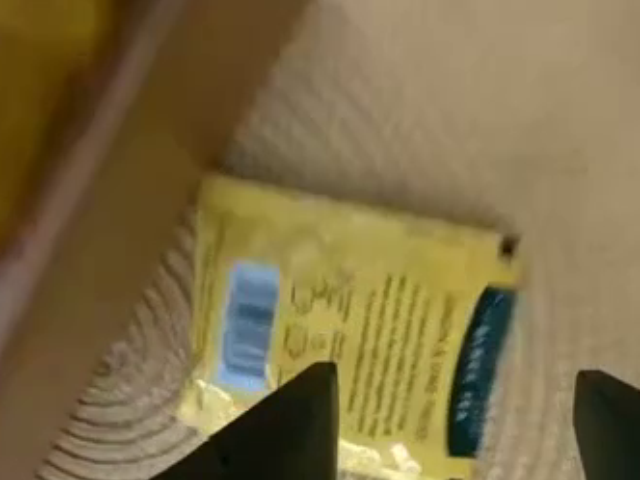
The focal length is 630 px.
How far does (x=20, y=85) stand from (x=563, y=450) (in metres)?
0.132

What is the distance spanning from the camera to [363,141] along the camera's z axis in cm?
14.5

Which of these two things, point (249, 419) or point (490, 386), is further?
point (490, 386)

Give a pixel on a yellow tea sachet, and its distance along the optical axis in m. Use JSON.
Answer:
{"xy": [355, 355], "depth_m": 0.148}

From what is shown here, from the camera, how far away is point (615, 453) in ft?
0.265

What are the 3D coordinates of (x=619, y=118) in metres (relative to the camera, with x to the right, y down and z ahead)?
(0.065, -0.027, 0.130)

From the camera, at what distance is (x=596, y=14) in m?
0.129

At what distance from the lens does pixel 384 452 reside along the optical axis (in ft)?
0.487

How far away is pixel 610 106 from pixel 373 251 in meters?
0.062

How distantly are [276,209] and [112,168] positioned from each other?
0.042 m

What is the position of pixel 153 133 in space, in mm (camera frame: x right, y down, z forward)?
(-30, -19, 123)

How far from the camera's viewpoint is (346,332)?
0.148 meters

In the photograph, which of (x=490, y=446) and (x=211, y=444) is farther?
(x=490, y=446)

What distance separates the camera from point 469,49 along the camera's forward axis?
136 mm

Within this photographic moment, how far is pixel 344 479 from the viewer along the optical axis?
157 mm

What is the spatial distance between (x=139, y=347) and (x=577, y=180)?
11.5cm

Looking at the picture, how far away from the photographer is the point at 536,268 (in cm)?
13.8
